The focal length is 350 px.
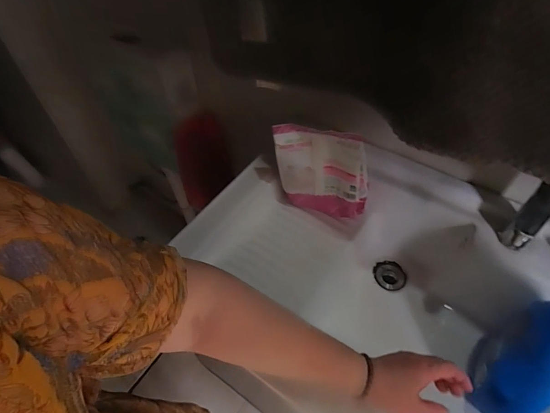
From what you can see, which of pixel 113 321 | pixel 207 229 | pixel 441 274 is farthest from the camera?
pixel 441 274

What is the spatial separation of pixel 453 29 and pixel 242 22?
0.303 meters

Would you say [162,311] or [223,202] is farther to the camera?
[223,202]

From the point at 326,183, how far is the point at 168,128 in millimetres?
549

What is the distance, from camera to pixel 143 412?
524mm

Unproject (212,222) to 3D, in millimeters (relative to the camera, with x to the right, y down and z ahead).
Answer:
(-116, 29, 642)

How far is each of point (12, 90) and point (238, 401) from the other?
1415 mm

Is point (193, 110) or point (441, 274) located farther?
point (193, 110)

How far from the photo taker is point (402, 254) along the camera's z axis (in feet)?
2.523

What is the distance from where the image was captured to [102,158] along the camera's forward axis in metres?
1.525

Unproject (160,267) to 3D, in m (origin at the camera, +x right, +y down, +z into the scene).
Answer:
(-0.093, 0.050, 0.286)

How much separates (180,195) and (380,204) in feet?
2.602

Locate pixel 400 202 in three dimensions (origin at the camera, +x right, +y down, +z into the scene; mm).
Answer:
(263, -8, 738)

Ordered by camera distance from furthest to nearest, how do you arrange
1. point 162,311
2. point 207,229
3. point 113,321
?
point 207,229 > point 162,311 > point 113,321

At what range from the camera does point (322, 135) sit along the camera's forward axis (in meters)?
0.609

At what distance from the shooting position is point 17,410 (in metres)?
0.169

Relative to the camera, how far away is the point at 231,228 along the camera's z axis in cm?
65.1

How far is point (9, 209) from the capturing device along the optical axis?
0.175 m

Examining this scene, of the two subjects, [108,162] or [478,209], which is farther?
[108,162]

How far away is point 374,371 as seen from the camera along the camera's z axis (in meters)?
0.404

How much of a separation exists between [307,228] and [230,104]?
0.421 meters

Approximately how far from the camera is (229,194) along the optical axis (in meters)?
0.681

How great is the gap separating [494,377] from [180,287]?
1.686 ft
